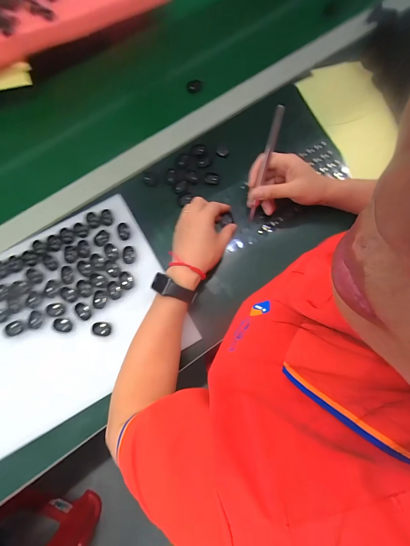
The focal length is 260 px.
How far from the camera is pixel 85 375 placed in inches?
14.02

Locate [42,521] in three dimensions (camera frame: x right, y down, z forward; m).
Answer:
(-0.509, 0.777, 0.807)

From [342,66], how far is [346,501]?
629 mm

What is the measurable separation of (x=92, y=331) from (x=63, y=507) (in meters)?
0.932

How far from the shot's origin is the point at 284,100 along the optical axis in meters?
0.474

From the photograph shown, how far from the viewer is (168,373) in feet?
1.038

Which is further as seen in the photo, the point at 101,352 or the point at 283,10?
the point at 283,10

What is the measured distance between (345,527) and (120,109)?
88.5 cm

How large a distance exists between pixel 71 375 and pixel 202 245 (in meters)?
0.254

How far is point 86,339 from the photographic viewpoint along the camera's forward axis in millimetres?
364

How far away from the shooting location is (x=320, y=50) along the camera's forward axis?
1.593 feet

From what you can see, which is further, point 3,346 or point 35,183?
point 35,183

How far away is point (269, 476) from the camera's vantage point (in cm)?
14.6

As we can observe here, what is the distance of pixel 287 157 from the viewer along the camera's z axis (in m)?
0.370

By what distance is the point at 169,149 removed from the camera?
1.441 ft

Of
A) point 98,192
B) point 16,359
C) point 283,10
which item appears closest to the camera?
point 16,359

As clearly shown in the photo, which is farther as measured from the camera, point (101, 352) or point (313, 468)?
point (101, 352)

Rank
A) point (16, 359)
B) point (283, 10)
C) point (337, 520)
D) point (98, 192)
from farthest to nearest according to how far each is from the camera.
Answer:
point (283, 10) → point (98, 192) → point (16, 359) → point (337, 520)

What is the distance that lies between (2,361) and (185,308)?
0.267 m

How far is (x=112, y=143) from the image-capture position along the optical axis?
82.9 cm

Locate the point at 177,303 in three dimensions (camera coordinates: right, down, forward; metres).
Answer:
(-0.035, 0.039, 0.325)

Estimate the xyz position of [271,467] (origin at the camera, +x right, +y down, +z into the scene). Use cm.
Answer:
(3.8, 11.2, 14.9)

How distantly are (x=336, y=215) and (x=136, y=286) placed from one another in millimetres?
330
